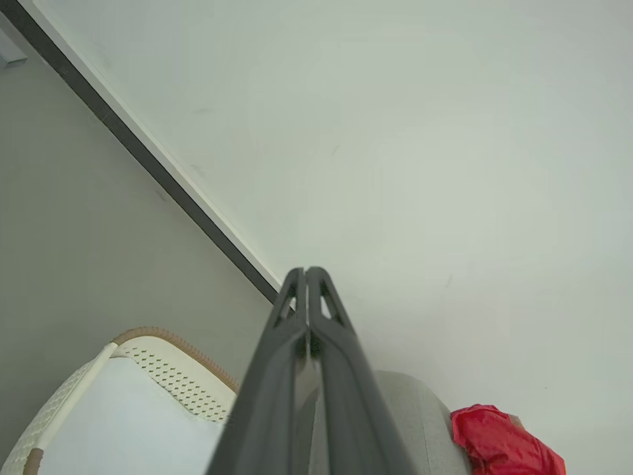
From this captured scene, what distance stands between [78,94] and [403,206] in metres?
0.71

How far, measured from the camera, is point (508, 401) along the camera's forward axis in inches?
41.07

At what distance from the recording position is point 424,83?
57.4 cm

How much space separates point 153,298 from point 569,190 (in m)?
0.84

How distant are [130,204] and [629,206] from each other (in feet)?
3.30

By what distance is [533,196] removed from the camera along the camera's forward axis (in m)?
0.67

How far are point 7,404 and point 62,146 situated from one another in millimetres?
432

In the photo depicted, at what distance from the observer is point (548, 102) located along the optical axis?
57.4cm

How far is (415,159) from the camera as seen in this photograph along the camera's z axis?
648 millimetres

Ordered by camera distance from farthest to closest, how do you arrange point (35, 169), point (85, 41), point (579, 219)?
1. point (579, 219)
2. point (85, 41)
3. point (35, 169)

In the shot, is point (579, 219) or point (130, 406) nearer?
point (130, 406)

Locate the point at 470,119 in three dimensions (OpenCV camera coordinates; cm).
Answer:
(27.8, -21.2, 60.0)

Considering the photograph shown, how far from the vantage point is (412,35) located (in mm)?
539

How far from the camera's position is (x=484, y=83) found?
0.57m

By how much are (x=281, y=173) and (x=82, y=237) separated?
0.39 m

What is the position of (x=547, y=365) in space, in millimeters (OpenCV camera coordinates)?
(671, 373, 933)

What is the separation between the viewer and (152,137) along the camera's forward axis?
2.183ft

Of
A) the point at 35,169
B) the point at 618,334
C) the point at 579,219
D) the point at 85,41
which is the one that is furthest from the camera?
the point at 618,334

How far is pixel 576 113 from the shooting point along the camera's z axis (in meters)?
0.58

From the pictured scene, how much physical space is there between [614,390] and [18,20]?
174.9 centimetres

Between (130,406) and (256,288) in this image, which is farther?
(256,288)

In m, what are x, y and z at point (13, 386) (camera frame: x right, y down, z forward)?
(-0.376, 0.184, 0.358)

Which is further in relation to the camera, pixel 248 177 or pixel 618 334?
pixel 618 334
